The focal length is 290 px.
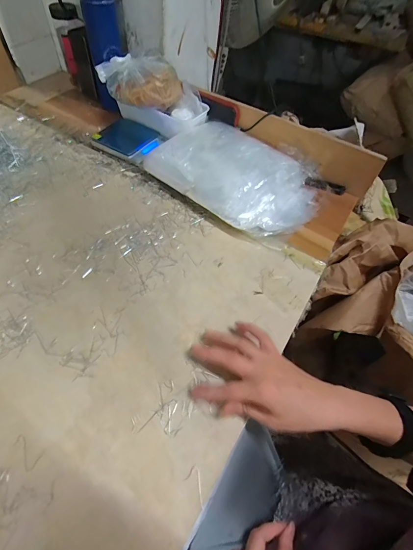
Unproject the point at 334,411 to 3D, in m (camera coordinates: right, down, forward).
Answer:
(0.135, 0.144, 0.306)

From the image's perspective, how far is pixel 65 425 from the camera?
0.312m

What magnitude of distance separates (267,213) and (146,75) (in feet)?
1.122

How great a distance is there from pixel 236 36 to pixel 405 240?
0.815 meters

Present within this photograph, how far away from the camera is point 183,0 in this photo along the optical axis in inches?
22.43

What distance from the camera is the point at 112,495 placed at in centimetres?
28.3

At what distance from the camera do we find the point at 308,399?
0.308 metres

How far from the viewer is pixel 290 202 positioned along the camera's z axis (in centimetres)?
50.0

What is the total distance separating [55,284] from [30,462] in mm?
212

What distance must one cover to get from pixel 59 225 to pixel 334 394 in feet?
1.491

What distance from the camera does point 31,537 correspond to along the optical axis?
259 mm

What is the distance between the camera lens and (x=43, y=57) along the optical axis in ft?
2.312

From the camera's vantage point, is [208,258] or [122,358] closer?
[122,358]

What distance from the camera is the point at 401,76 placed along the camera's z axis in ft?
4.149

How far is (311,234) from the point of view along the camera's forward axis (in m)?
0.507

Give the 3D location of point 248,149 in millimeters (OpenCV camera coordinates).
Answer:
(78, -232, 538)

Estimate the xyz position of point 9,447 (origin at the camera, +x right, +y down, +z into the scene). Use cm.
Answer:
(-20.0, 17.5, 29.5)

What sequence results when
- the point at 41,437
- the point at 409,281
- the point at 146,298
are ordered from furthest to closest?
the point at 409,281 > the point at 146,298 > the point at 41,437

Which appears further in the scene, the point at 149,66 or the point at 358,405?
the point at 149,66

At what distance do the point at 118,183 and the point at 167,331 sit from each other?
0.313m

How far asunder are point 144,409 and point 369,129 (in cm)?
183.0

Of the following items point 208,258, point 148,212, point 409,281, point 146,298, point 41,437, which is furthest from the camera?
point 409,281

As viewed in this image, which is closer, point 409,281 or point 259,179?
point 259,179
